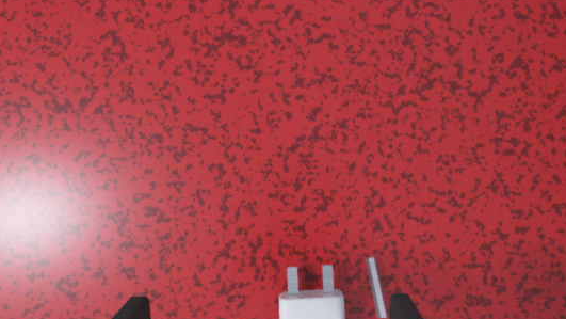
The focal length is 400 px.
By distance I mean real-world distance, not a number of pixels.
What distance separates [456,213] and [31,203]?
0.925 feet

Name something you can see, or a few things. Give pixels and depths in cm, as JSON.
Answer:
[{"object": "charger", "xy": [312, 316], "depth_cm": 23.5}]

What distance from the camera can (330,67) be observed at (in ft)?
0.90

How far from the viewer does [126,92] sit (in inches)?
10.97

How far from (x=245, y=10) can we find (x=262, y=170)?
0.370ft

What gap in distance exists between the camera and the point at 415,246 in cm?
25.9

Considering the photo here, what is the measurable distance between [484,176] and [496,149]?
0.79 inches

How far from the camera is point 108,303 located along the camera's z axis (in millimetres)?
264

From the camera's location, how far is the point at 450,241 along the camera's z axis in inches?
10.19

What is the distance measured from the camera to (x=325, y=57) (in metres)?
0.28

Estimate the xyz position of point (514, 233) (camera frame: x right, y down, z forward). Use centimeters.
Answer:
(15.4, 4.9, 25.7)

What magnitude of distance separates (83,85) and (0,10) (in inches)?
3.16

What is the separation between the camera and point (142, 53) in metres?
0.28

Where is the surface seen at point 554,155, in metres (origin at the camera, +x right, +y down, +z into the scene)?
(0.185, -0.003, 0.261)

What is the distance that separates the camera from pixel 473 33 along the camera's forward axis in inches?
10.73
